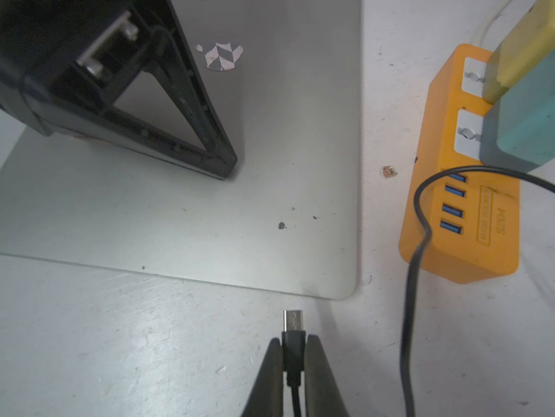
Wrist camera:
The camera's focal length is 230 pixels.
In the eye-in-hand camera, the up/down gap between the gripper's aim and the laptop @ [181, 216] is 2.3 centimetres up.
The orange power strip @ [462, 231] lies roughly 10.9 centimetres from the fingertips.
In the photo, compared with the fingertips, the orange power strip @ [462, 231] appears higher.
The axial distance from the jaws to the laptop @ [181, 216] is 6.6 centimetres.
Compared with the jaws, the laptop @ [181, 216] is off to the left.
